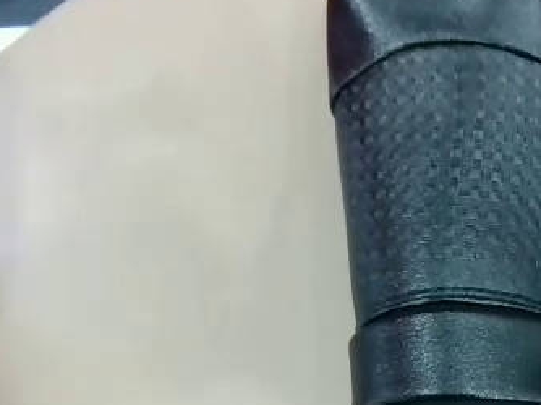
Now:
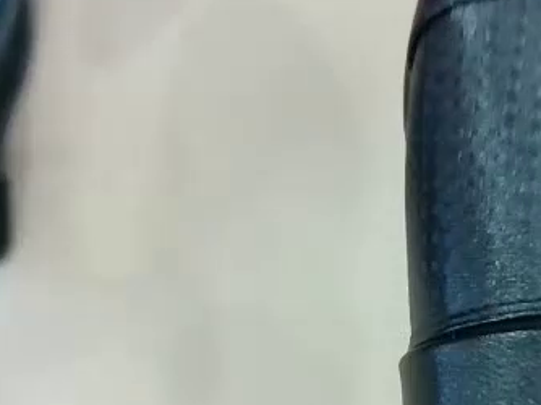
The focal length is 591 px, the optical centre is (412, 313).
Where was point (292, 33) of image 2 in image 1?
[145, 281]
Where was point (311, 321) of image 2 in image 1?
out of view
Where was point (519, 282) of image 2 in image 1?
moved
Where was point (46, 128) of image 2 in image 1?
out of view
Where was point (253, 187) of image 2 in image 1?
out of view
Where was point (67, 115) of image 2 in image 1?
out of view
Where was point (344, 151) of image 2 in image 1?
out of view
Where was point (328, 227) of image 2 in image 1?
out of view
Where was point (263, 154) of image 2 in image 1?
out of view
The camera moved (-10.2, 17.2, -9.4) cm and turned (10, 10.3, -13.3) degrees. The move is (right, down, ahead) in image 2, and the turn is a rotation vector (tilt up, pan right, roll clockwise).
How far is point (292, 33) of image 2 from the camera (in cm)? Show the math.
In image 1: (145, 281)
Lens distortion: too large to triangulate
Estimated depth: about 34.3 cm
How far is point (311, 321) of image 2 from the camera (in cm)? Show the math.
In image 1: out of view, so can't triangulate
Estimated depth: about 37.4 cm
